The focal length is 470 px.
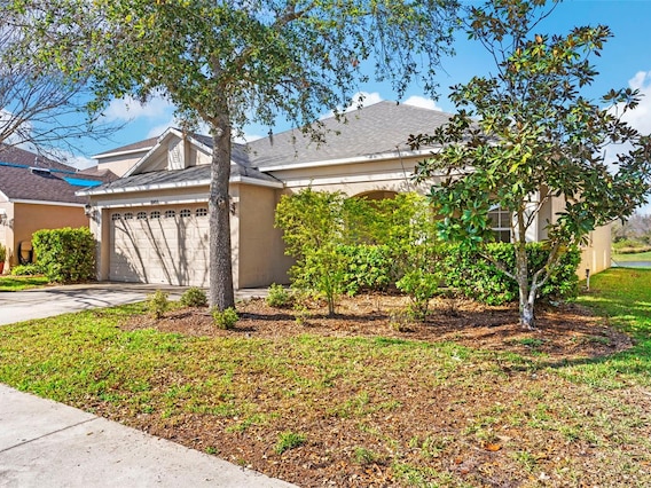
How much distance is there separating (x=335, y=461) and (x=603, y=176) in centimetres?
548

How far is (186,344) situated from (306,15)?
18.9 feet

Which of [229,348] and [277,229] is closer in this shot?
[229,348]

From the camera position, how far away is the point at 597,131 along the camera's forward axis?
6.55 metres

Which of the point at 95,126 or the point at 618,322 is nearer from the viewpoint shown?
the point at 618,322

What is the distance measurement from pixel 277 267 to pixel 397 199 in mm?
6541

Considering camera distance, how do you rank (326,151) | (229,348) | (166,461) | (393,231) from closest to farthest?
(166,461) < (229,348) < (393,231) < (326,151)

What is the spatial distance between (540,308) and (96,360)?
758cm

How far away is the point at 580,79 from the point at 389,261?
4592mm

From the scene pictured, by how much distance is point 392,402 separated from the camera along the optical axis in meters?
4.42

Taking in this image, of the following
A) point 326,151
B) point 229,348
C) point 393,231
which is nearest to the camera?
point 229,348

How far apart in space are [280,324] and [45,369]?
345 cm

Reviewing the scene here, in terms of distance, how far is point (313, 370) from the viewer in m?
5.36

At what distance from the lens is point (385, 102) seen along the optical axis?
16.8 m

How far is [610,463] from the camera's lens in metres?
3.29

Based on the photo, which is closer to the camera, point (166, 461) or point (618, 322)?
point (166, 461)

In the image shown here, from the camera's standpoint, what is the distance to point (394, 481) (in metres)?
3.10

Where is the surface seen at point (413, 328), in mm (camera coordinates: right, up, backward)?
(1402, -1350, -7534)

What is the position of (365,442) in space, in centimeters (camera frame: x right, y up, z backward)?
(30, -154, -363)

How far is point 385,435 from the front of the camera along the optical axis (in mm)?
3742

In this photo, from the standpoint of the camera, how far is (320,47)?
8.04 metres

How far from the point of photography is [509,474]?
3165mm

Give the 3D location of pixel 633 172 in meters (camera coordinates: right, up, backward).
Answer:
(4.38, 1.02, -6.75)
